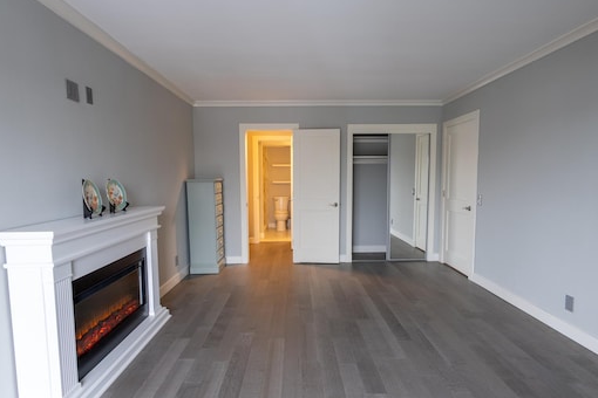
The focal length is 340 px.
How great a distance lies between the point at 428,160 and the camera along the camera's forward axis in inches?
203

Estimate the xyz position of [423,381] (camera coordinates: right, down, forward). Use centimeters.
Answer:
(83, 120, 212)

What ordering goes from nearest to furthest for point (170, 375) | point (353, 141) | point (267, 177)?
point (170, 375), point (353, 141), point (267, 177)

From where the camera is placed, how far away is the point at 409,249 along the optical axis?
19.3 feet

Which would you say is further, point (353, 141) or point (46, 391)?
point (353, 141)

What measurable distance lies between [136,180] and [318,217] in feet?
8.61

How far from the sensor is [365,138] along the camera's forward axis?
213 inches

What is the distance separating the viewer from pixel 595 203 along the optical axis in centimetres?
239

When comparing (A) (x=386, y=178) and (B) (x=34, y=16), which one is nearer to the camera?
(B) (x=34, y=16)

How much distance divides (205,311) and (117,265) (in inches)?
44.7

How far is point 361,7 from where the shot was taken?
2298 millimetres

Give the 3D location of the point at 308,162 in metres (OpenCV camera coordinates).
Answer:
(0.17, -0.55, 5.08)

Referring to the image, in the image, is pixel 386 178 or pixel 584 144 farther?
pixel 386 178

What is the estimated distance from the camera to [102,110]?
2.84 metres

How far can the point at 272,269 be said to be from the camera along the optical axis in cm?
488

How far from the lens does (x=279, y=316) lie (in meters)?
3.23

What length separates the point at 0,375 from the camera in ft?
5.97

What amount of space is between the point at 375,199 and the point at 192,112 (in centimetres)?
327

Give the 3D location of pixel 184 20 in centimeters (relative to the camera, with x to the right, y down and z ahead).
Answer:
(-83, -131, 258)

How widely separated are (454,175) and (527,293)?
208 centimetres

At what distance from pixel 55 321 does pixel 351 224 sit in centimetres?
399

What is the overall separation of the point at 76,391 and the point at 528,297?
12.1ft

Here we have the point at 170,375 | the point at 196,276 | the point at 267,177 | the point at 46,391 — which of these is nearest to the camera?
the point at 46,391
